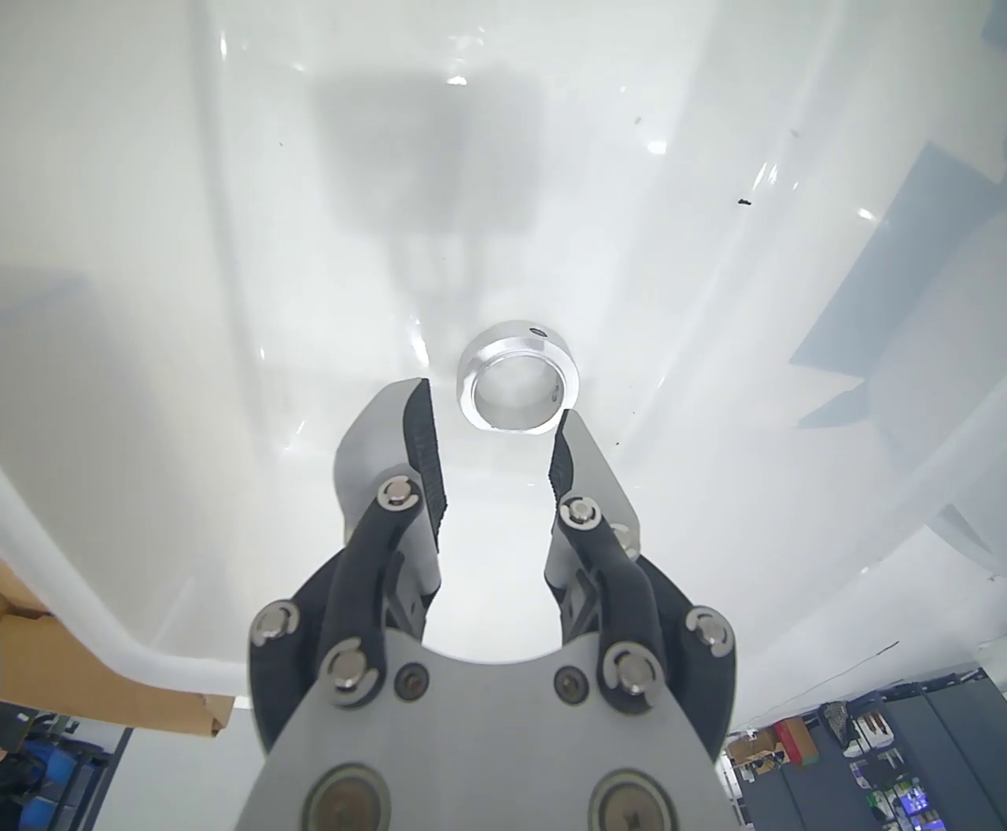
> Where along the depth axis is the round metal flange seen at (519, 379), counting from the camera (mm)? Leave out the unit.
160
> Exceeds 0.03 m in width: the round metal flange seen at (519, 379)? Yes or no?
yes
